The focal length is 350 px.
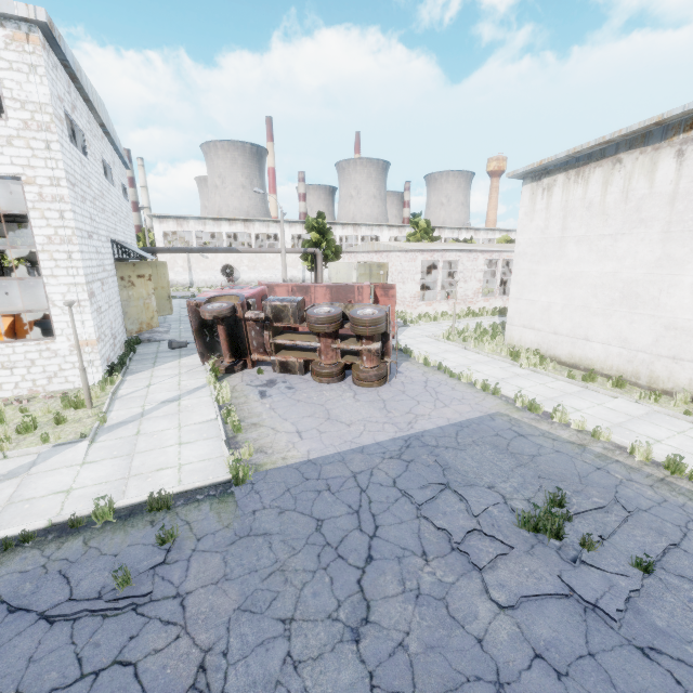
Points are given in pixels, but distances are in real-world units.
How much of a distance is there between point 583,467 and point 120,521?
9.41 meters

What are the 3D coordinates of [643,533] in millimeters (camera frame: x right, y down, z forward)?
(4989, 3135, 5816)

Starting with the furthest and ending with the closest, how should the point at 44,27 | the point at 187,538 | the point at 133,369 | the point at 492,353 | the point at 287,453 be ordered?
the point at 492,353 > the point at 133,369 > the point at 44,27 > the point at 287,453 > the point at 187,538

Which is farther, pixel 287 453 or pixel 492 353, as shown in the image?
pixel 492 353

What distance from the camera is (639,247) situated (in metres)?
11.9

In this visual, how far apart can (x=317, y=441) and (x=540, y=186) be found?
1423 centimetres

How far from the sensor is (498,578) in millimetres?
5004

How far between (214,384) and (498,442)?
909 centimetres

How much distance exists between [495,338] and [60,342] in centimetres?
1968

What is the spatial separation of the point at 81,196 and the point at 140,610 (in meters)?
13.9

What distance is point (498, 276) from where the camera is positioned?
29.4 metres

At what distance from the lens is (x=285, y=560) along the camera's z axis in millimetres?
5359

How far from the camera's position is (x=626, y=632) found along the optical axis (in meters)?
4.32

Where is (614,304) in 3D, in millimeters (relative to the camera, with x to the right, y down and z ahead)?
(9855, -1533, 12742)

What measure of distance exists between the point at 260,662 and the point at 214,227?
53287 millimetres

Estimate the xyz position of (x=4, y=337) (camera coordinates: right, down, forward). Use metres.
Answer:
(-13.13, -0.35, 13.31)

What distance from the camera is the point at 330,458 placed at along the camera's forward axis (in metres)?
8.05

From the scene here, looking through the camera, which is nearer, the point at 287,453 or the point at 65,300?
the point at 287,453

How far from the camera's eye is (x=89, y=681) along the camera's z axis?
3.84 m

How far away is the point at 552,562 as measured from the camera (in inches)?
209

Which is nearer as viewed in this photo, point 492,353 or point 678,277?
point 678,277

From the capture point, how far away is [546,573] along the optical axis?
5086 millimetres

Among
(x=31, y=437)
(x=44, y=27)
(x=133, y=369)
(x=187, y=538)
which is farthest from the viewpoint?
(x=133, y=369)
